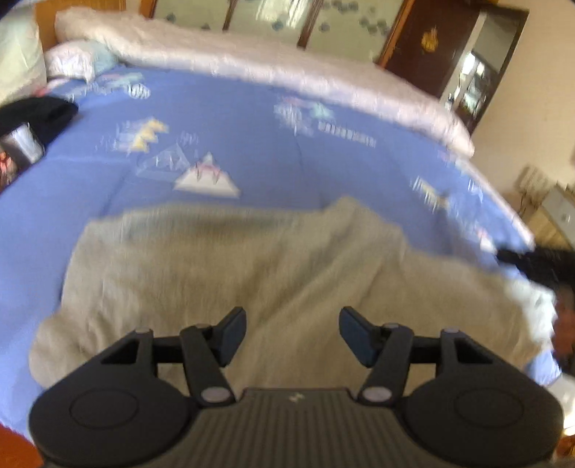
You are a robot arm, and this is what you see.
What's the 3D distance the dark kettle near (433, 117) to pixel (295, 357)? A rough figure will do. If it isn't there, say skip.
skip
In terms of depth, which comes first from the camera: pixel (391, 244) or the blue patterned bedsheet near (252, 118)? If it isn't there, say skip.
pixel (391, 244)
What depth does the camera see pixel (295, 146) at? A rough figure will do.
about 49 cm
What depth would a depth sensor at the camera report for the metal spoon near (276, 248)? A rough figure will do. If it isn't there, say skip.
skip
